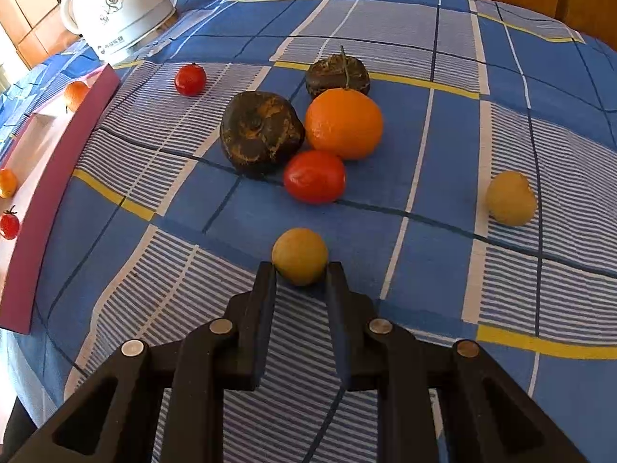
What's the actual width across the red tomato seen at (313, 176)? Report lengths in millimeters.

31 mm wide.

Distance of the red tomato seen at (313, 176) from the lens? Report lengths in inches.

About 5.4 in.

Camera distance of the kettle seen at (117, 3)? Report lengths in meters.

I'd say 0.278 m.

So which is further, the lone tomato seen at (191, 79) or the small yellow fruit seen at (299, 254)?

The lone tomato, by depth.

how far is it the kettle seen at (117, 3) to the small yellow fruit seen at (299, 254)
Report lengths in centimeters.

It comes to 41.0 cm.

